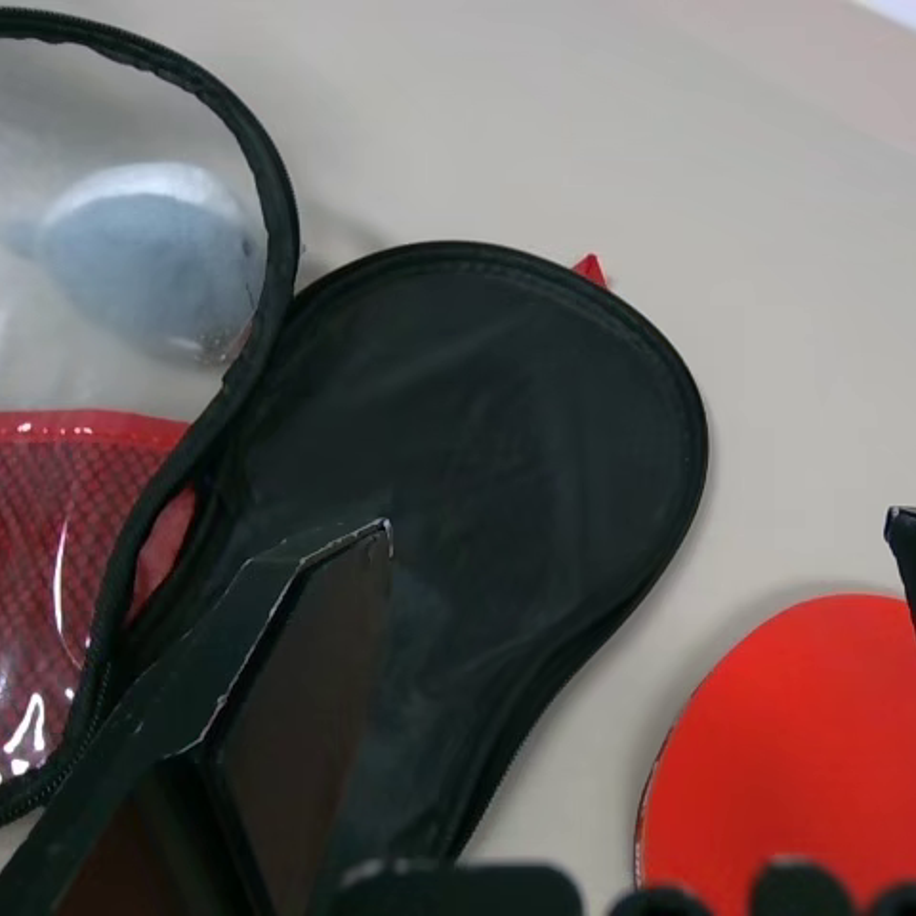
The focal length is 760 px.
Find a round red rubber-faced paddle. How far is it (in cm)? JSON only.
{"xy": [749, 768], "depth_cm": 23.2}
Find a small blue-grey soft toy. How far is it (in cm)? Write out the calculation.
Position in the image: (147, 243)
Edge pixels: (96, 319), (221, 183)
Size in pixels = sqrt((221 - 96)^2 + (319 - 183)^2) = 185 px
Real size ≈ 7.0 cm
Depth = focal length * real size / size in pixels = 760 * 7.0 / 185 = 28.8 cm
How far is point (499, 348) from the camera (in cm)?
31.1
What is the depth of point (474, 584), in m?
0.253
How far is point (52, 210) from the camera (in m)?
0.272
